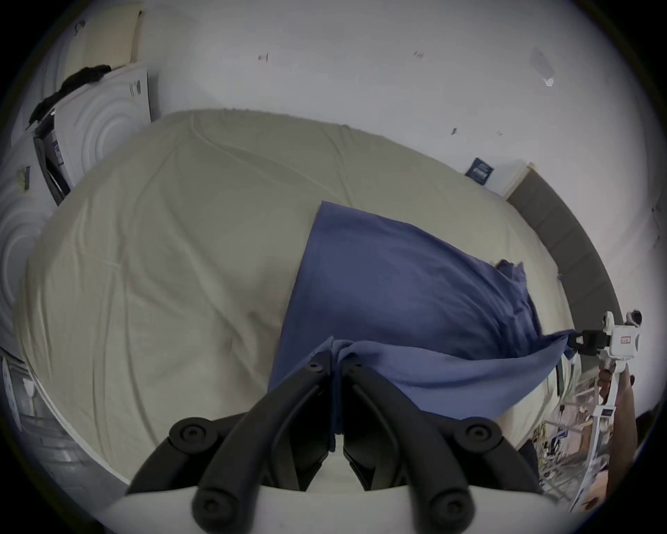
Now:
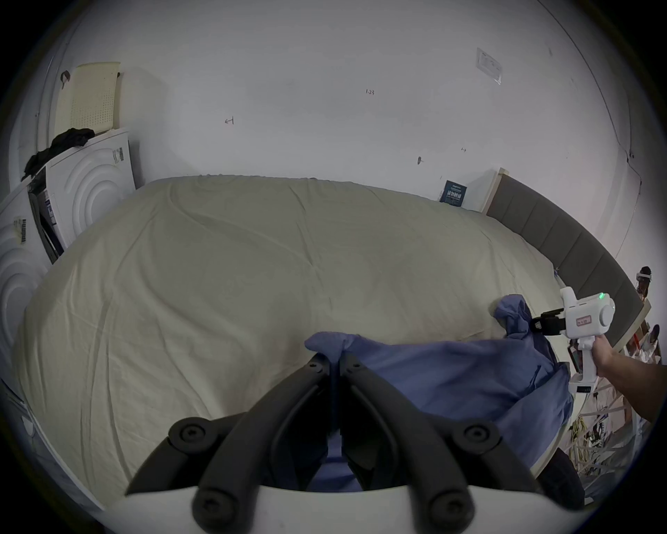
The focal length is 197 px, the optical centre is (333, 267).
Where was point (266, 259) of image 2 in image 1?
[306, 198]
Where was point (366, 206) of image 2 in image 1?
[399, 164]
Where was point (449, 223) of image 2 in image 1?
[473, 199]
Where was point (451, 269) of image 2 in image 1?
[472, 243]
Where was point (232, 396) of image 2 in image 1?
[274, 335]
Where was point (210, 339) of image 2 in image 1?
[250, 275]
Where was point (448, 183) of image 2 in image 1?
[477, 160]
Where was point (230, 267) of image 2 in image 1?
[269, 202]
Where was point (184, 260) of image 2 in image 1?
[216, 191]
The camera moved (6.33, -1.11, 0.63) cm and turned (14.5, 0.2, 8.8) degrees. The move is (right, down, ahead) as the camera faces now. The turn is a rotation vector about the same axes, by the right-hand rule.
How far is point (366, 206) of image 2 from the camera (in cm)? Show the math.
In image 1: (399, 164)
Lens distortion: too large to triangulate
Estimated depth: about 64.6 cm
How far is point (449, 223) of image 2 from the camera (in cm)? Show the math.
In image 1: (473, 199)
Lens distortion: too large to triangulate
Estimated depth: about 69.0 cm
